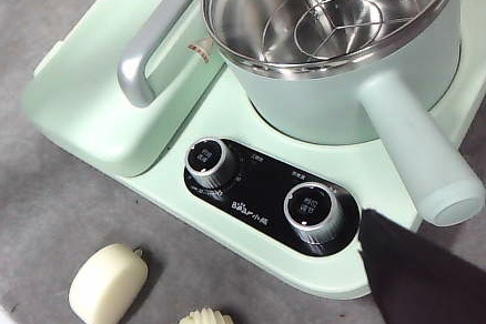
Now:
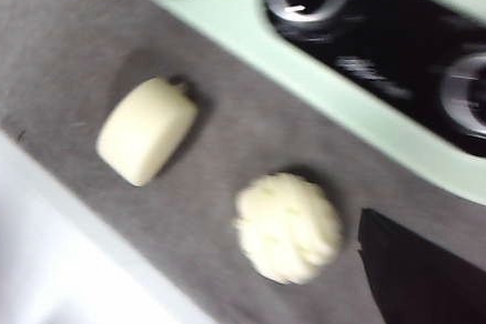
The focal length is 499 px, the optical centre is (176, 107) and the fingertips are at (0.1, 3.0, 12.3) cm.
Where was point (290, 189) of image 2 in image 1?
[207, 315]
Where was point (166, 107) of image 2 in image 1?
[121, 259]
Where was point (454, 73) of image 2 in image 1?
[289, 199]
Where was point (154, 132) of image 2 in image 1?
[111, 277]
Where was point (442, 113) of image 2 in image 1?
[288, 230]
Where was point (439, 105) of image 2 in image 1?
[286, 225]
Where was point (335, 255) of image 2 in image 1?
out of view
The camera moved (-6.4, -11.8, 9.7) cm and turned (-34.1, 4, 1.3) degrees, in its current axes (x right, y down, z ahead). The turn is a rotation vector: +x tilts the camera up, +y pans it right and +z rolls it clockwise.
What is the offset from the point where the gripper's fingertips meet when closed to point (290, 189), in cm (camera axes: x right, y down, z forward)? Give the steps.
Match in image 1: (207, 315)
Lens distortion: small
With the camera's turn undone = (207, 315) rotated by (34.1, -4, -1.3) degrees = (171, 5)
Parallax in y = 5 - 189 = -184 px
Pixels from centre = 5 - 107 = -102 px
Depth = (focal length * move down - pixels from centre * move ahead) / parallax = (499 * (-11.8) - (-102) * 9.7) / (-184) = (-5888.2 - (-989.4)) / (-184) = -4898.8 / (-184) = 26.6 cm
Right of the camera = (x - centre x) * depth / focal length = (290 - 176) * 26.6 / 499 = 6.1 cm
Down from the camera = (y - centre y) * depth / focal length = (189 - 107) * 26.6 / 499 = 4.4 cm
Offset = (right, down, depth) - fingertips = (6.1, 4.4, 26.6) - (0.1, 3.0, 12.3) = (6.0, 1.4, 14.3) cm
Between the fingers? no
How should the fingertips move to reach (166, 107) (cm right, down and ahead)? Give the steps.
Match in image 1: (121, 259)
Lens distortion: small
With the camera's turn undone = (121, 259) rotated by (34.1, -4, -1.3) degrees = (84, -46)
Parallax in y = -46 - 107 = -153 px
Pixels from centre = -46 - 107 = -153 px
Depth = (focal length * move down - pixels from centre * move ahead) / parallax = (499 * (-11.8) - (-153) * 9.7) / (-153) = (-5888.2 - (-1484.1)) / (-153) = -4404.1 / (-153) = 28.8 cm
Right of the camera = (x - centre x) * depth / focal length = (166 - 176) * 28.8 / 499 = -0.6 cm
Down from the camera = (y - centre y) * depth / focal length = (107 - 107) * 28.8 / 499 = 0.0 cm
Offset = (right, down, depth) - fingertips = (-0.6, 0.0, 28.8) - (0.1, 3.0, 12.3) = (-0.7, -3.0, 16.5) cm
Between the fingers? no
